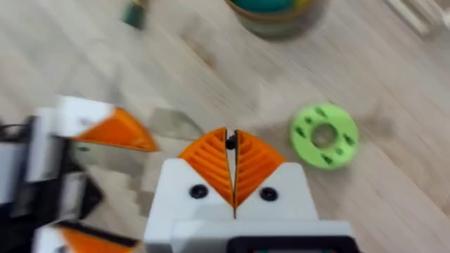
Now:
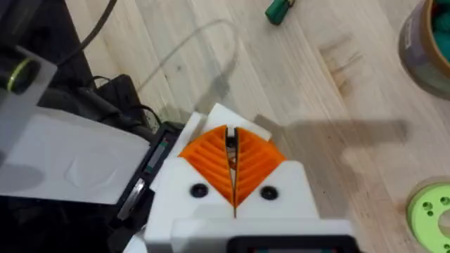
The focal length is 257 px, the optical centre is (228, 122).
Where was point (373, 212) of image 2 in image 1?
hidden
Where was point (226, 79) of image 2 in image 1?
[119, 87]
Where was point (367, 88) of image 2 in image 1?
[226, 54]
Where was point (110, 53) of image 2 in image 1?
[12, 102]
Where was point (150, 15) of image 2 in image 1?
[36, 57]
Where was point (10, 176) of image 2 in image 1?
out of view
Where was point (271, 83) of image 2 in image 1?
[154, 77]
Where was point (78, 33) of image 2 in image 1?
out of view
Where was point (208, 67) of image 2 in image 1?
[99, 83]
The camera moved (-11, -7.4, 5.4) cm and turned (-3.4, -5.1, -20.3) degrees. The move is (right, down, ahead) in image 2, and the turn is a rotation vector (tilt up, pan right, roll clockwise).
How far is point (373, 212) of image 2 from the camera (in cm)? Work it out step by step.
Match in image 1: hidden, so can't triangulate
Depth by eye ≈ 33.4 cm
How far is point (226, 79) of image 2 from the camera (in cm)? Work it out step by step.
Match in image 1: (119, 87)
Lens distortion: small
Without the rotation = (119, 87) rotated by (3.4, 5.1, 20.3) degrees = (164, 42)
Disparity in x = 164 - 226 = -62 px
Pixels from centre = 164 - 228 = -64 px
Depth = (focal length × move right - pixels from centre × move ahead) / disparity = (257 × (-11) - (-64) × 5.4) / (-62) = (-2827 - (-345.6)) / (-62) = -2481.4 / (-62) = 40.0 cm
